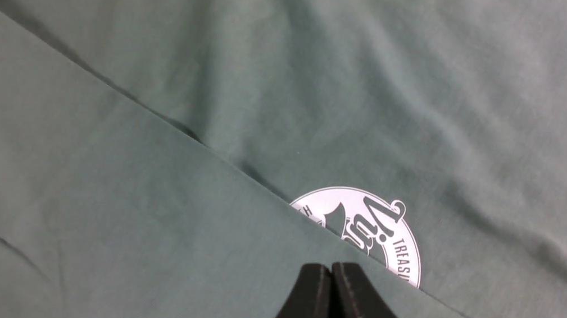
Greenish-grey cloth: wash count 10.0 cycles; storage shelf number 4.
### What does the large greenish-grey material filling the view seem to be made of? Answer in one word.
Fabric

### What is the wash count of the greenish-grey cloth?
10.0 cycles

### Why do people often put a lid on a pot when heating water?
A lid keeps heat in, so the water boils sooner and uses less energy.

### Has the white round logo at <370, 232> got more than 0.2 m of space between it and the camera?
yes

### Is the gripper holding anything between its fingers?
No, the gripper's fingers look closed together with nothing held between them.

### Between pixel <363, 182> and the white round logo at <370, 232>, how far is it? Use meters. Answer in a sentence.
The distance from the white round logo at <370, 232> to pixel <363, 182> is 0.028 m.

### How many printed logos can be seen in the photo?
There is one printed logo, and part of it is covered.

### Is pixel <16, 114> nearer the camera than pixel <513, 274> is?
no

